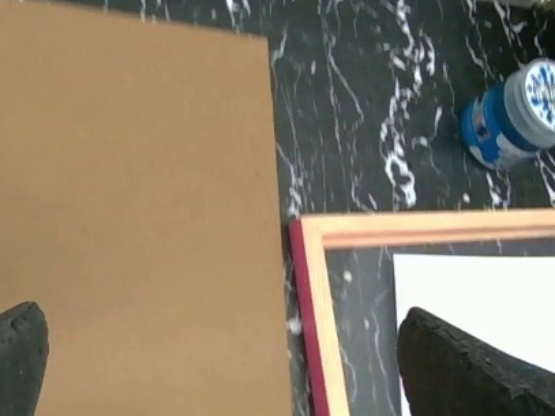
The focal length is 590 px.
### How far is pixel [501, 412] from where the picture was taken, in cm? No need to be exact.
Around 10 centimetres.

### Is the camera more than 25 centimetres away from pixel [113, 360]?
yes

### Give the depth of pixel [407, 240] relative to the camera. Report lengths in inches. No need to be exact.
That's 18 inches.

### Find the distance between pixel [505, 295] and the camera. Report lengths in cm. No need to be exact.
About 47 centimetres.

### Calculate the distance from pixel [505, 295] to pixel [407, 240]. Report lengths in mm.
It comes to 95 millimetres.

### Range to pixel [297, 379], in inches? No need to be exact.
About 15 inches.

